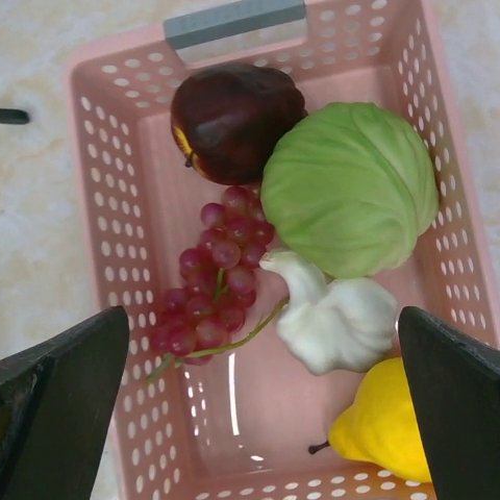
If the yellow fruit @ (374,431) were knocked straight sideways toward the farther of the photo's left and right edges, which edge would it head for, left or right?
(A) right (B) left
B
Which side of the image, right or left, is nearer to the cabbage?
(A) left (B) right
B
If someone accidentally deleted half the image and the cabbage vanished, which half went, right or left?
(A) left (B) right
B
